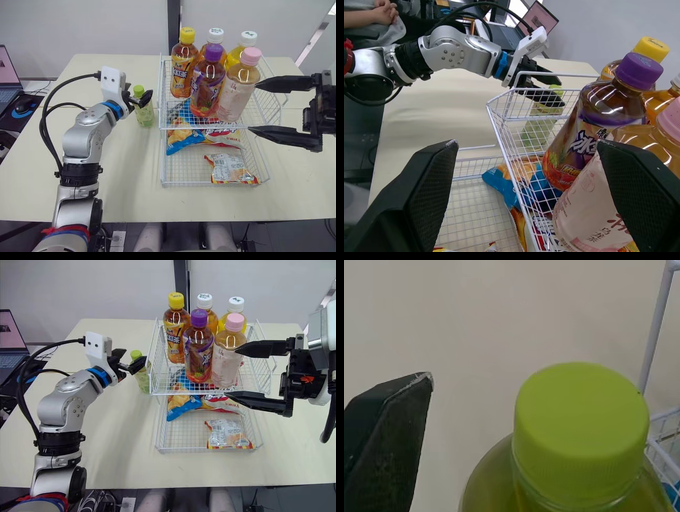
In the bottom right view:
Is distance camera to the lime cap at pixel [576, 421] smaller than 4 cm? Answer yes or no. No.
Is distance camera to point [557, 430] smaller than 10 cm? Answer yes or no. Yes.
Is distance camera to point [558, 443] smaller than 3 cm? Answer yes or no. No.
Is distance camera to point [552, 388] smaller than 5 cm? Answer yes or no. No.
Is distance camera to point [578, 439] smaller than 13 cm? Answer yes or no. Yes.
Is distance camera to point [367, 452] smaller than 10 cm? Answer yes or no. Yes.
